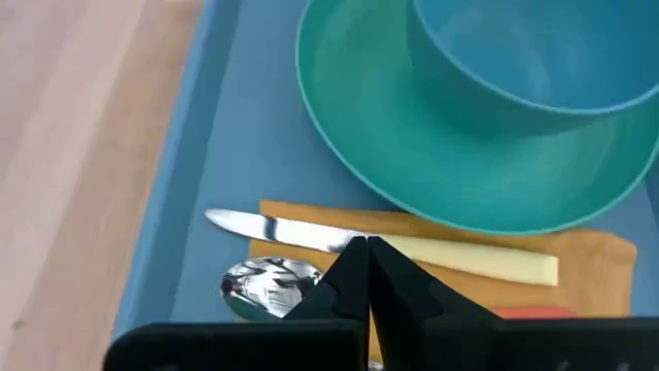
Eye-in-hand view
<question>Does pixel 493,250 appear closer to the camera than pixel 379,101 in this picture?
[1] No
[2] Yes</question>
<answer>[2] Yes</answer>
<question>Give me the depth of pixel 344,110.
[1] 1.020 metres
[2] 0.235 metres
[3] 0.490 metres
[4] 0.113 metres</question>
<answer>[2] 0.235 metres</answer>
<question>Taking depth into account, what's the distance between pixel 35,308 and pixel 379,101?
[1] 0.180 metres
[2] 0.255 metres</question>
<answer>[2] 0.255 metres</answer>
